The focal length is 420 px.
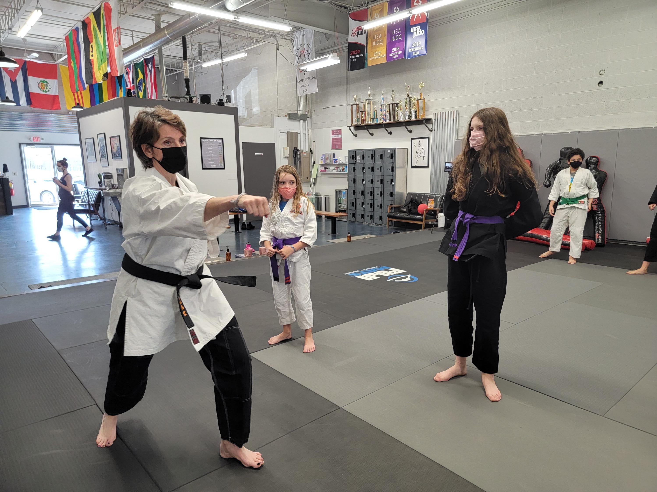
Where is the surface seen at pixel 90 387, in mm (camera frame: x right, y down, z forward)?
(-1487, 882, 2635)

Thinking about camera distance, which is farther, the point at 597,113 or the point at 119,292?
the point at 597,113

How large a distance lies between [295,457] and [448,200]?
1647 millimetres

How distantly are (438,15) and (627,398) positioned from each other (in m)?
9.30

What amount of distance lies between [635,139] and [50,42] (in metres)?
16.1

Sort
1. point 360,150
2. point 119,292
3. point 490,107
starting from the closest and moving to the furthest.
point 119,292 < point 490,107 < point 360,150

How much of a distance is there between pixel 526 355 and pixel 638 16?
692 cm

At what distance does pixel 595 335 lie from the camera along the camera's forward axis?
337 cm

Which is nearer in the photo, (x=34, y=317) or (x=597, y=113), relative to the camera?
(x=34, y=317)

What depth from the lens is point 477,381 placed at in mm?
2689

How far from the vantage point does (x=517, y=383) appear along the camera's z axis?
2.66 m

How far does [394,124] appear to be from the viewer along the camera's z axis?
1072cm

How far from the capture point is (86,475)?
186cm

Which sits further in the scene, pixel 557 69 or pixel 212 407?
pixel 557 69

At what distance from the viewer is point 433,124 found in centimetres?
997

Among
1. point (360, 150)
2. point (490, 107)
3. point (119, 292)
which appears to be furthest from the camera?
point (360, 150)

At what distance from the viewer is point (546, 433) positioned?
2139 millimetres

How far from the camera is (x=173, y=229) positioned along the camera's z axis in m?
1.45

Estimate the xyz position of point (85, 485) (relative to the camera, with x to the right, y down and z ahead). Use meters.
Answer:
(-1.04, 1.03, 1.80)

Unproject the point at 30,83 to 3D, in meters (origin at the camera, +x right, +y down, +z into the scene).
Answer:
(-7.75, -4.23, 10.99)

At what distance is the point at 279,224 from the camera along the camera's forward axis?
3055 millimetres

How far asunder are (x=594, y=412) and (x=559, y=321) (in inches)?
58.1

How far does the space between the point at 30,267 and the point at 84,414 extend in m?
4.96
